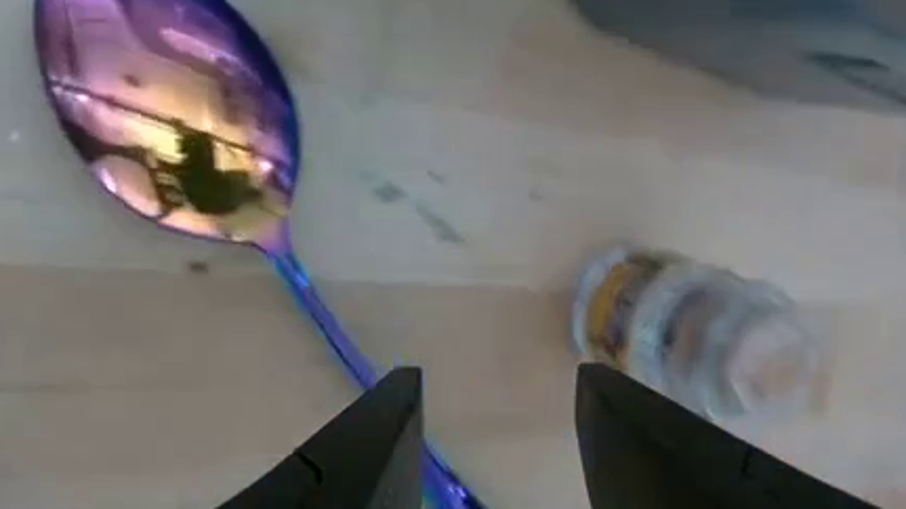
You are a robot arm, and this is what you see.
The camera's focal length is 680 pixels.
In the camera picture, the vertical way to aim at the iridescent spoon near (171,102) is up.
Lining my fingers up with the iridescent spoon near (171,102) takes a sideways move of 6 cm left.
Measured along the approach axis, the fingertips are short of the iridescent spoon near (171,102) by 5 cm.
